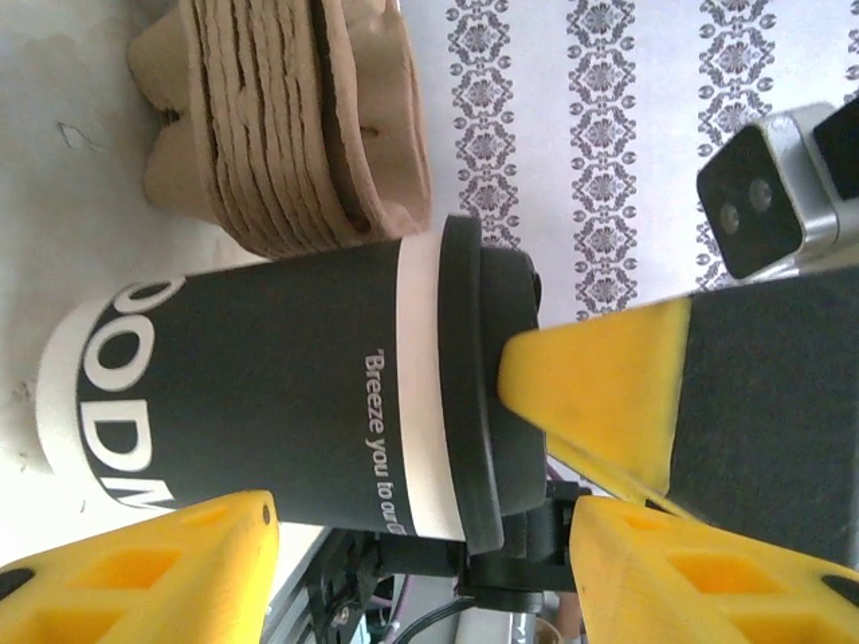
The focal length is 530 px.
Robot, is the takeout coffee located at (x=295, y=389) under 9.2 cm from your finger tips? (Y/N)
Y
